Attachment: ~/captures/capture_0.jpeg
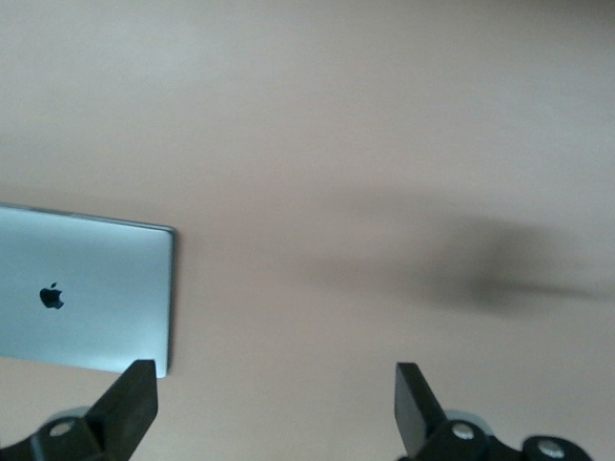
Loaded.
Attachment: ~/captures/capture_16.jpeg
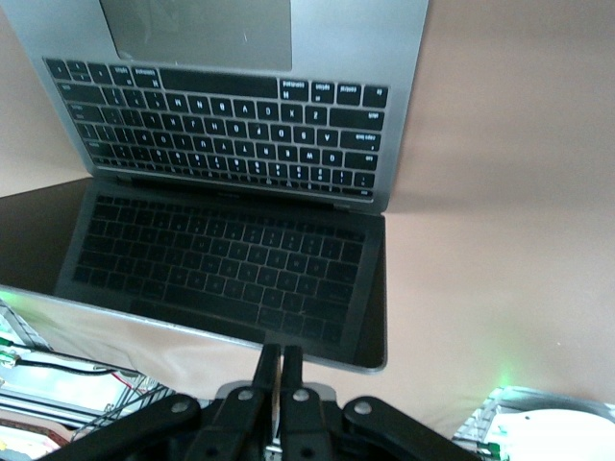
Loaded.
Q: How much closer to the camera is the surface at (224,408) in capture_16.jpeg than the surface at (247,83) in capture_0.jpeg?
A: 0.341m
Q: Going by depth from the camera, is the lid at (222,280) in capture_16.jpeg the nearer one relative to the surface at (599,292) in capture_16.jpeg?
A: Yes
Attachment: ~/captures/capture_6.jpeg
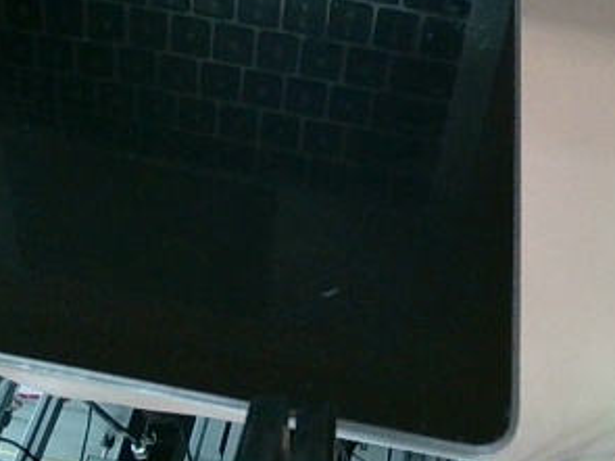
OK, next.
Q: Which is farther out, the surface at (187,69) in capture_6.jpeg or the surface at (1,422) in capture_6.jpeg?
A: The surface at (1,422) in capture_6.jpeg
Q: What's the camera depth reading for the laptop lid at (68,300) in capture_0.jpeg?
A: 0.515m
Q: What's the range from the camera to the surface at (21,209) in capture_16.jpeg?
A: 0.303m
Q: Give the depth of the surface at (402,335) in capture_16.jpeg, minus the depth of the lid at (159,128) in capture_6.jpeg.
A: 0.260m
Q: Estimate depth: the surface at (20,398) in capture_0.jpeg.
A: 0.563m
